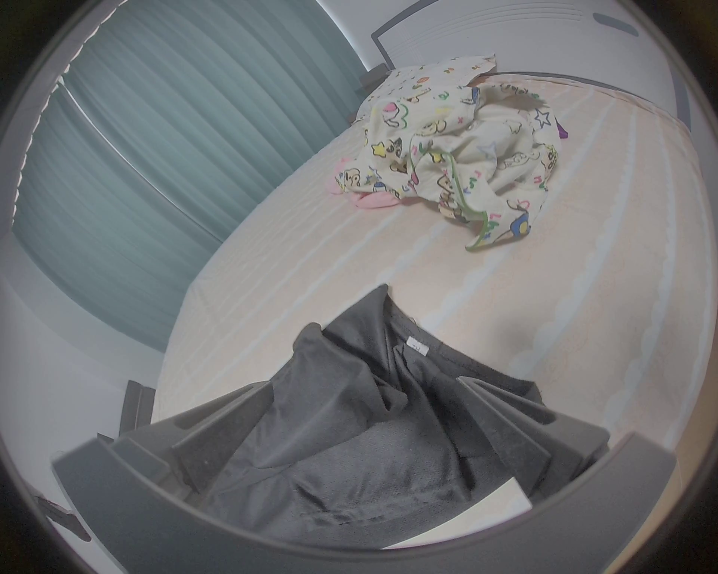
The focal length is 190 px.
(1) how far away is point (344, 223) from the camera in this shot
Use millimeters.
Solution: approximately 329 mm
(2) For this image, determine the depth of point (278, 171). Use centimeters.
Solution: approximately 125 cm
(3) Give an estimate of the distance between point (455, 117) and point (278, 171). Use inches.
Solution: approximately 58 in
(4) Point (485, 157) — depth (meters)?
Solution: approximately 0.14 m
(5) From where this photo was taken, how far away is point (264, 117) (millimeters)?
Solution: approximately 989 mm
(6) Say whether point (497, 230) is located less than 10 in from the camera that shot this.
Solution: yep
